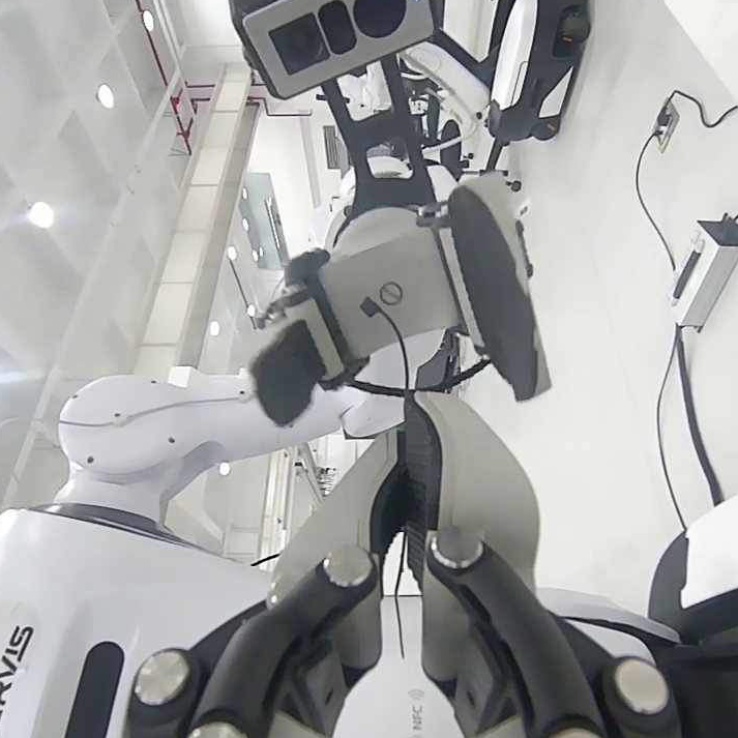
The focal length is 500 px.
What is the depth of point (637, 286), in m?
1.640
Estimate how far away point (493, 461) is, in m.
0.101
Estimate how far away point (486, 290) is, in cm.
16.6
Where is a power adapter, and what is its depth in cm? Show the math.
Location: (717, 246)
Edges: (676, 320), (730, 217)
Size in pixels = sqrt((730 - 676)**2 + (320 - 217)**2) = 116 px
Real size ~ 27.3 cm
Depth = focal length * real size / size in pixels = 500 * 27.3 / 116 = 117.7 cm
